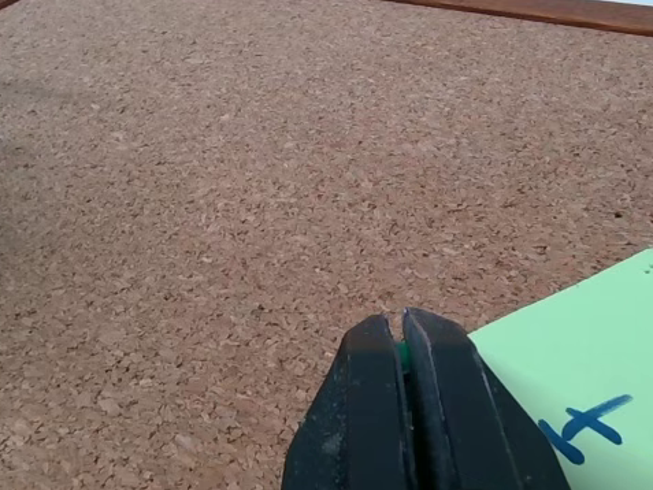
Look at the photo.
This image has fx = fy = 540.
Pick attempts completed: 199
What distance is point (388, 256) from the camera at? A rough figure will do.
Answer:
13 cm
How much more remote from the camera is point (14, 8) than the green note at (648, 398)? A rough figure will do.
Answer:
18 cm
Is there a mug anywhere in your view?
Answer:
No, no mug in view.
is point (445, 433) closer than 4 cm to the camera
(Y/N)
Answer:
N
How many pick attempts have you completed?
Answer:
199 pick attempts
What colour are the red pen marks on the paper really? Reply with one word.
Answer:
Blue
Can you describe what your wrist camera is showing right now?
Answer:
I see a brown, speckled cork surface with a strip of wooden edging along the top. My dark gripper fingers are at the bottom, close together, with a bit of green visible between them. At the lower right is a light green piece of paper with dark blue marks on it.
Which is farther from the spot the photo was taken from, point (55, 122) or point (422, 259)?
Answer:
Point (55, 122)
